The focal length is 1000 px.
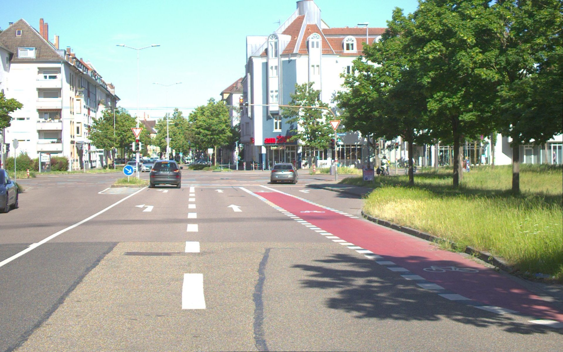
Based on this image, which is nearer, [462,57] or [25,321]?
[25,321]

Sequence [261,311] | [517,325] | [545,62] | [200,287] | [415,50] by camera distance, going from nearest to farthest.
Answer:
[517,325] < [261,311] < [200,287] < [545,62] < [415,50]

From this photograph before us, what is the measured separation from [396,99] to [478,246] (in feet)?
91.7

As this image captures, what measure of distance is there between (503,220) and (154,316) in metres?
8.40

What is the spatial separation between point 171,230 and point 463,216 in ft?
21.4

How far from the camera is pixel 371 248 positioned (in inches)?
717

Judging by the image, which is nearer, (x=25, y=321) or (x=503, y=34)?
(x=25, y=321)

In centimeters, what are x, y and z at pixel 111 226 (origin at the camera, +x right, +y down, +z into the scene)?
(-393, 127, 2351)

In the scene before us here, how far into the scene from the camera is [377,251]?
17.3 m

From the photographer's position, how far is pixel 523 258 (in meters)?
14.6

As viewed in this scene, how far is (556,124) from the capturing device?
2825 cm

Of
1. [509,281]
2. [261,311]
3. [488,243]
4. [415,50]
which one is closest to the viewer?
[261,311]

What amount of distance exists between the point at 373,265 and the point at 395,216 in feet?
36.0

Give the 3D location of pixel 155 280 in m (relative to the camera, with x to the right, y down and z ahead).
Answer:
(-1.62, 1.39, 13.06)

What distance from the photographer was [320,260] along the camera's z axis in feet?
51.3

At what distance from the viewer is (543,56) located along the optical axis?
3466cm

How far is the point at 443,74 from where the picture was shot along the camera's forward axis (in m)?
37.0

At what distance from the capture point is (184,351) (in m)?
8.12

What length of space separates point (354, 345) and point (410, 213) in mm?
16437

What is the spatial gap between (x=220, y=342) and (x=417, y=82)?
36.0 m

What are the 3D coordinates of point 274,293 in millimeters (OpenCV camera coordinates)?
(-63, 1416, 11857)

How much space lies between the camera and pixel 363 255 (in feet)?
54.9

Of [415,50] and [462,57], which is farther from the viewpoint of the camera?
[415,50]
